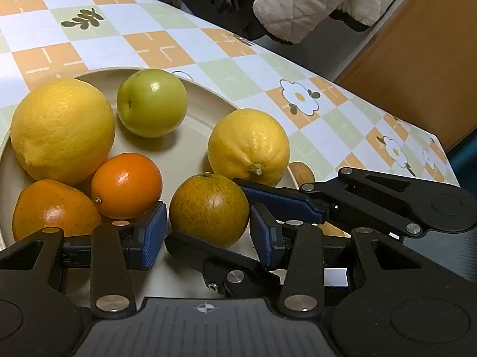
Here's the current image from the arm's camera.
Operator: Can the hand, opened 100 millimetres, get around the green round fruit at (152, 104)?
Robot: yes
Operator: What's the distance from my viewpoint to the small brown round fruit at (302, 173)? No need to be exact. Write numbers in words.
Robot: two hundred forty-two millimetres
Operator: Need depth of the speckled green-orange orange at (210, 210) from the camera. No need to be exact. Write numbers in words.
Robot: one hundred forty-two millimetres
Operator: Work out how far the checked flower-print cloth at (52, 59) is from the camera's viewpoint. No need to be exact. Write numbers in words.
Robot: two hundred twenty-nine millimetres
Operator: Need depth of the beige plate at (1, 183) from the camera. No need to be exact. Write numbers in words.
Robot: one hundred thirty-four millimetres
